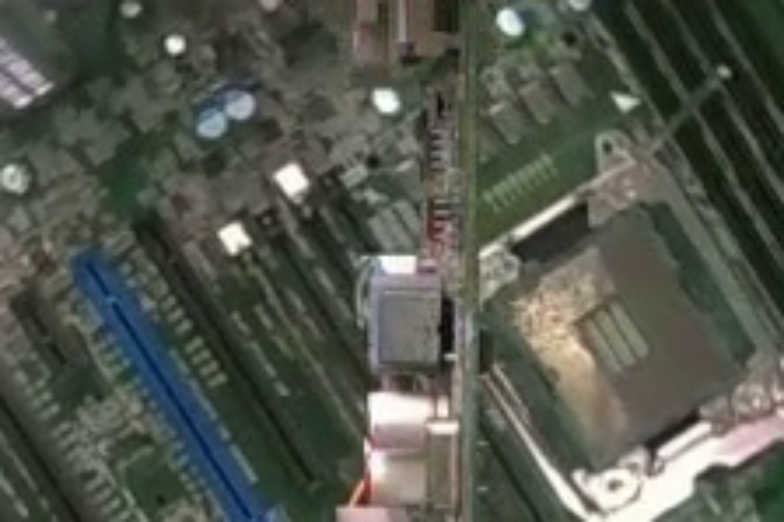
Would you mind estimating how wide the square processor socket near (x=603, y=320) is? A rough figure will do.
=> 5 cm
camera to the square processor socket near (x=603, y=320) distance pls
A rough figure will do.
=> 40 cm
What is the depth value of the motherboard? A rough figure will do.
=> 39 cm
